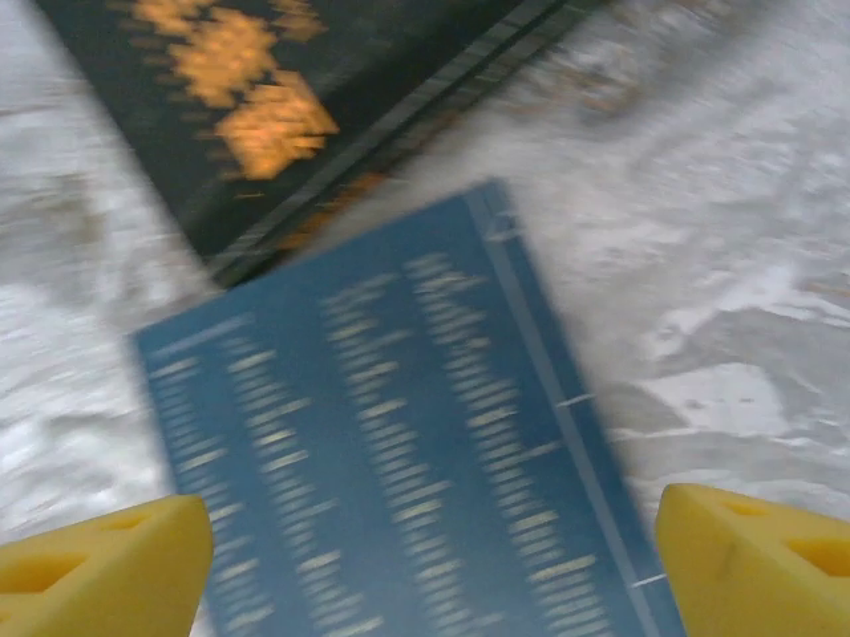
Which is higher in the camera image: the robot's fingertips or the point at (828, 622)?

the robot's fingertips

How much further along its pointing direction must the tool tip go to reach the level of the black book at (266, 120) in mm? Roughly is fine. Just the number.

100

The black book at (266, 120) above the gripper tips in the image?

yes

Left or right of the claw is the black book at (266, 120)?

left

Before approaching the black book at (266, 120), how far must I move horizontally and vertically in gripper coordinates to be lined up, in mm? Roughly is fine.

left: 51 and up: 58

